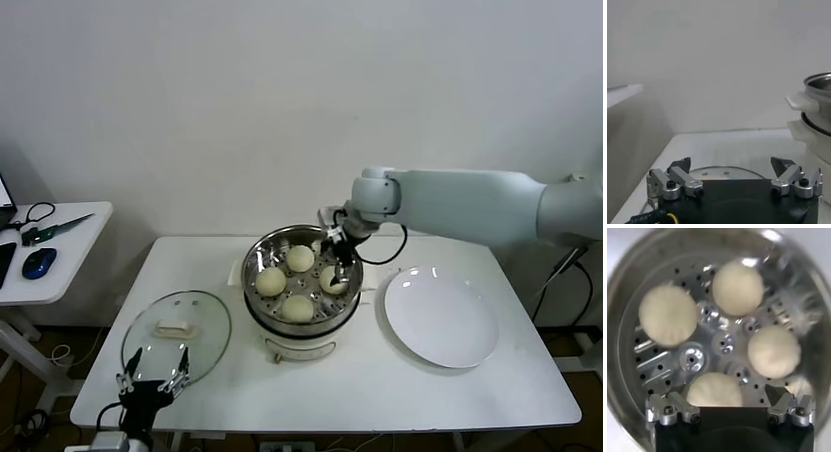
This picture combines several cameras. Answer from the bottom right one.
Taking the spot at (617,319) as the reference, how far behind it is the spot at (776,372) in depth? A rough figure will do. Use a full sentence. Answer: Measured from the camera, the spot at (776,372) sits behind the spot at (617,319) by 39 mm.
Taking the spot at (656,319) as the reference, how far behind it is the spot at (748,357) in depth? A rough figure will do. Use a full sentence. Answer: Measured from the camera, the spot at (748,357) sits behind the spot at (656,319) by 60 mm.
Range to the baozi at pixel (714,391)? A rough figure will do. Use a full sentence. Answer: The range from the camera to the baozi at pixel (714,391) is 243 mm.
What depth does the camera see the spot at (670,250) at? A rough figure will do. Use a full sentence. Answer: The distance between the lens and the spot at (670,250) is 263 mm.
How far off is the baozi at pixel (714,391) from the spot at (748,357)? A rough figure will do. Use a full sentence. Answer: The straight-line distance between the spot at (748,357) and the baozi at pixel (714,391) is 82 mm.
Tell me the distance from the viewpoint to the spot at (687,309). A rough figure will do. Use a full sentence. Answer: Looking through the camera, the spot at (687,309) is about 246 mm away.
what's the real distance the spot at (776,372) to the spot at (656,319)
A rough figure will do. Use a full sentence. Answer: The estimated distance from the spot at (656,319) to the spot at (776,372) is 171 mm.
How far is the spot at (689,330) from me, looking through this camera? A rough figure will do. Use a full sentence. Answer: In camera coordinates, the spot at (689,330) has a depth of 252 mm.
